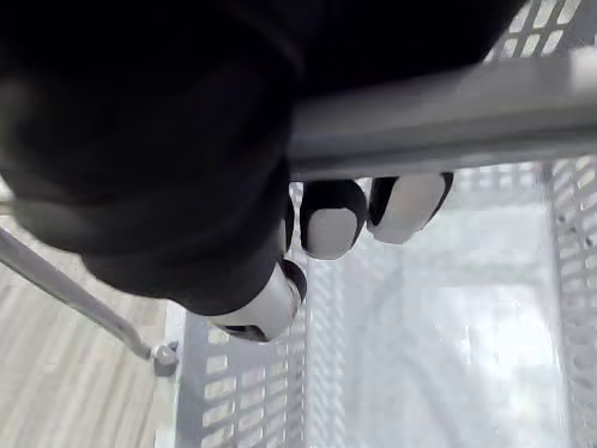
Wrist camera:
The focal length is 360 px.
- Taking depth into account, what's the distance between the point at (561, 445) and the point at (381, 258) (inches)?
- Roughly 7.4 inches.
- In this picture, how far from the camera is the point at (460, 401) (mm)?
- 307 millimetres, roughly.
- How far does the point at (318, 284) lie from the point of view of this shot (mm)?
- Approximately 358 millimetres.
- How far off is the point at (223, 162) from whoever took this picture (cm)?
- Somewhere near 5.2 centimetres.
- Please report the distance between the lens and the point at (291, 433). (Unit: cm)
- Maybe 30.3 centimetres.
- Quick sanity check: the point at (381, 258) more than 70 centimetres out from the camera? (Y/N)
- N.
